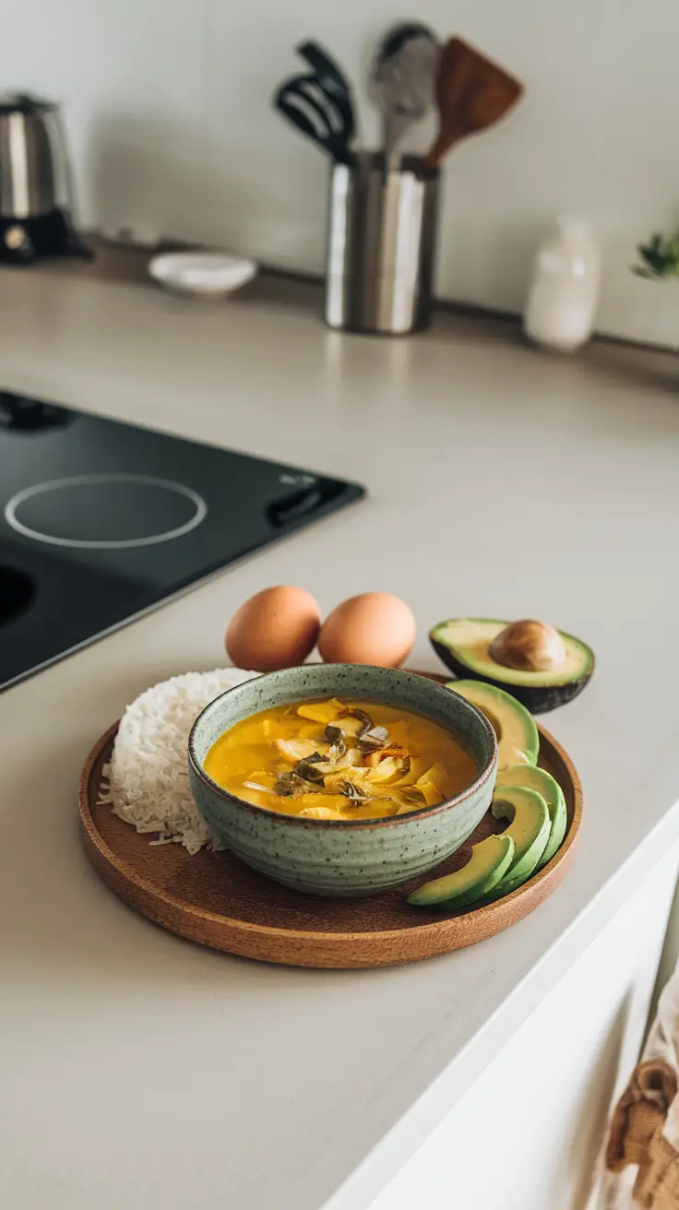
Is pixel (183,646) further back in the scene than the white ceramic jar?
no

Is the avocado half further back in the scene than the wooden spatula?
no

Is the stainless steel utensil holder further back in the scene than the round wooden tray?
yes

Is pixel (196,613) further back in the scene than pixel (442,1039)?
yes

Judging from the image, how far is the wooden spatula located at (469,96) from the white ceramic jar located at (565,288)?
0.199 meters

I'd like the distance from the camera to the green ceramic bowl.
0.965 meters

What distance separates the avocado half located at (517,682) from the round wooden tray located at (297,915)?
0.222 meters

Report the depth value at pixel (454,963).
0.995 meters

